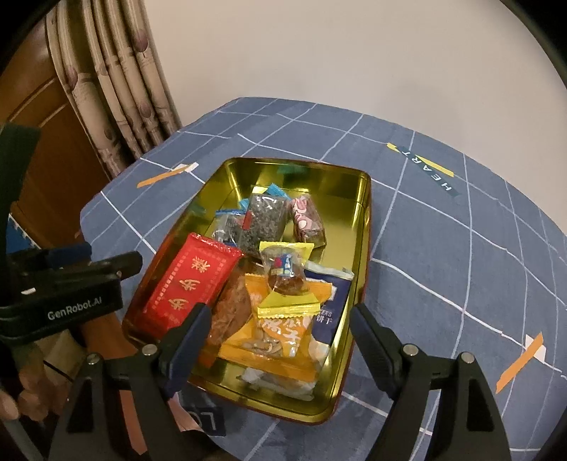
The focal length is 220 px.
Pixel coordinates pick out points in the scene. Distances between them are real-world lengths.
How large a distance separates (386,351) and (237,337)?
10.4 cm

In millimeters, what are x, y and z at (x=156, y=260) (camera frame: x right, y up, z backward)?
(-111, -14, -176)

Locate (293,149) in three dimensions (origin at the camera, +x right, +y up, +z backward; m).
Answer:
(0.023, 0.161, -0.340)

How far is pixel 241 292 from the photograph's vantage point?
0.184 m

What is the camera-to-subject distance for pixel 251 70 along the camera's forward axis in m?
0.479

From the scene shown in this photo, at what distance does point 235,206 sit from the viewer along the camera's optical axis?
26.8cm

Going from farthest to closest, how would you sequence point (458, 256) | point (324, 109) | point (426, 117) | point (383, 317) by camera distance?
1. point (324, 109)
2. point (426, 117)
3. point (458, 256)
4. point (383, 317)

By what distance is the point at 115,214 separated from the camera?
12.01 inches

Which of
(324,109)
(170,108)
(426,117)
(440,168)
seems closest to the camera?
(440,168)

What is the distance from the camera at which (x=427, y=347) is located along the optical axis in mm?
147

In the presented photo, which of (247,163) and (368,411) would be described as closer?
(368,411)

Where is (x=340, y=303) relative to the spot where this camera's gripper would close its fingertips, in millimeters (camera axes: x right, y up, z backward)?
(49, -11, -41)

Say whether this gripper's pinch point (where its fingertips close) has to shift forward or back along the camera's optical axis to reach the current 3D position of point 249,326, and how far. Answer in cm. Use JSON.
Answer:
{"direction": "forward", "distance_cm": 2.2}

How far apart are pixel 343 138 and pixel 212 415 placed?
0.436 m

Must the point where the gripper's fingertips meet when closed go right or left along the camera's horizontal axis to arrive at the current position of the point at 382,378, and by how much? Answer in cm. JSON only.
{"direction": "right", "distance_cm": 3.9}

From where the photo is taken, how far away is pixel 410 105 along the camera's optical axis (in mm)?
329

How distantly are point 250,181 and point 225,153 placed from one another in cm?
11.4

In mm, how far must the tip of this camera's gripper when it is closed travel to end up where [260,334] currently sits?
27

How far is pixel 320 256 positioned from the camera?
0.215 m

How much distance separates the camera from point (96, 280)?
3.31 inches

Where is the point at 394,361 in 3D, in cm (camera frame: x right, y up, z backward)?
(4.3, -4.3, -6.4)

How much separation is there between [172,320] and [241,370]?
70mm

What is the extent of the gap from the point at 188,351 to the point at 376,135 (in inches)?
17.32

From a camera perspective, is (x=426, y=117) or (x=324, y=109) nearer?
(x=426, y=117)

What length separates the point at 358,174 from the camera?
21.7 centimetres

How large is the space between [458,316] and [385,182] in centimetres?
20.0

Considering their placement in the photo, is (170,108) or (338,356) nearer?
(338,356)
